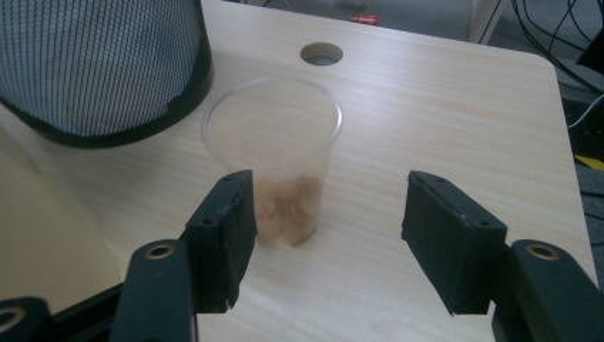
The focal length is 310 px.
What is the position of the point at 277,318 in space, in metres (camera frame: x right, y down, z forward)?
(-0.014, 0.088, 0.185)

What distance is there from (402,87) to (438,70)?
0.052 m

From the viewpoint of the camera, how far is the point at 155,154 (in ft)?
0.865

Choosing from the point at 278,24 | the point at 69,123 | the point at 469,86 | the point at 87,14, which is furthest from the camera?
the point at 278,24

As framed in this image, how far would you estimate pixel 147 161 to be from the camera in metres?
0.259

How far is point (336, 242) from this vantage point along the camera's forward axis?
21.3 cm

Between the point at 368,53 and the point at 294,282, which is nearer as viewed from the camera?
the point at 294,282

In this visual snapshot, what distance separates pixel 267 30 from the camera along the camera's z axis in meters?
0.382

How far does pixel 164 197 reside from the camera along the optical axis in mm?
238

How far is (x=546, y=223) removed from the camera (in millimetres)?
220

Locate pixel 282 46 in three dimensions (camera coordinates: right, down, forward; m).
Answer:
(-0.021, -0.146, 0.360)

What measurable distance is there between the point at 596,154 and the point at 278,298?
4.404ft

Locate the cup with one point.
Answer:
[277,167]

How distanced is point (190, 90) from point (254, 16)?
0.176 meters

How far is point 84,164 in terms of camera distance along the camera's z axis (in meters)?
0.259

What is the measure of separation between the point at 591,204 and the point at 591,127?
0.312m

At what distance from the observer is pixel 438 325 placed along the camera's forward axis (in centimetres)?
18.2
